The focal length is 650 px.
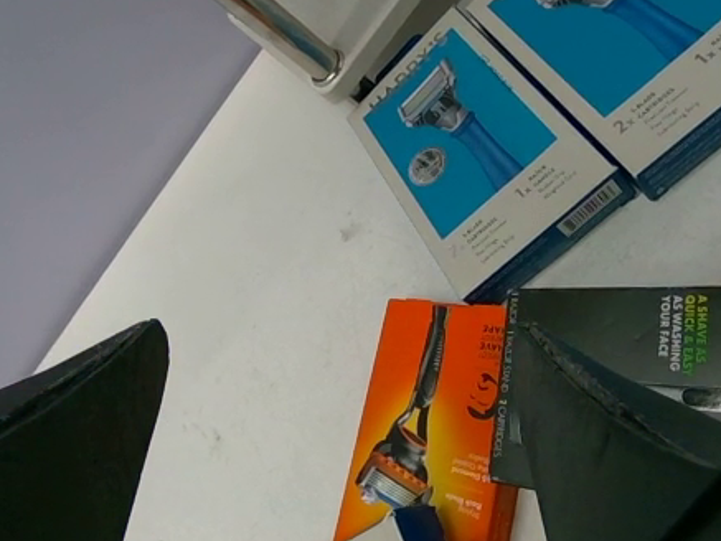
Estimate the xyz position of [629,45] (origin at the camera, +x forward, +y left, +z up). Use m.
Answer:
(0.360, -0.151, 0.127)

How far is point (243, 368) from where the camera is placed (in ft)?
1.722

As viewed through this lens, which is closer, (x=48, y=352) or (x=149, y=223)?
(x=149, y=223)

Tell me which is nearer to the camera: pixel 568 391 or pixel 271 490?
pixel 568 391

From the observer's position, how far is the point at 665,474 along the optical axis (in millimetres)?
76

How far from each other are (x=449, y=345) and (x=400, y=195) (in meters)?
0.109

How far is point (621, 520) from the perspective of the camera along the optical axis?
3.51 inches

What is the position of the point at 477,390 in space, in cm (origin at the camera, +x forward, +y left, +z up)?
(36.1, -6.5, -6.6)

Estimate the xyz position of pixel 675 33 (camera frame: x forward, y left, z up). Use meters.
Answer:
(0.344, -0.170, 0.128)

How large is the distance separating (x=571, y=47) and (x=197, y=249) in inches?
14.98

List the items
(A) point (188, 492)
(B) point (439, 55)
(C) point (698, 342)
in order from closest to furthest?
(C) point (698, 342)
(B) point (439, 55)
(A) point (188, 492)

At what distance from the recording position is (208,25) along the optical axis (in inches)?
24.18

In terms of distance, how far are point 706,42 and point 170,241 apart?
1.615 ft

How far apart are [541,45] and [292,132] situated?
0.822 ft

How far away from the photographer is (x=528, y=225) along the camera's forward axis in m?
0.363

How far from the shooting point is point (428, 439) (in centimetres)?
37.1

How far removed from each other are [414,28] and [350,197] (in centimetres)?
13.7

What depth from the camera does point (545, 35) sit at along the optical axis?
397 mm

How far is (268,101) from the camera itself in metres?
0.615

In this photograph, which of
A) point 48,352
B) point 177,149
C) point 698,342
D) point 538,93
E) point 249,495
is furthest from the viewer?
point 48,352

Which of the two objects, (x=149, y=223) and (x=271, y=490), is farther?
(x=149, y=223)

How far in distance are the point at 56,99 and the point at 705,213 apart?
0.534m

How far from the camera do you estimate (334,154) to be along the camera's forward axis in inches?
21.02
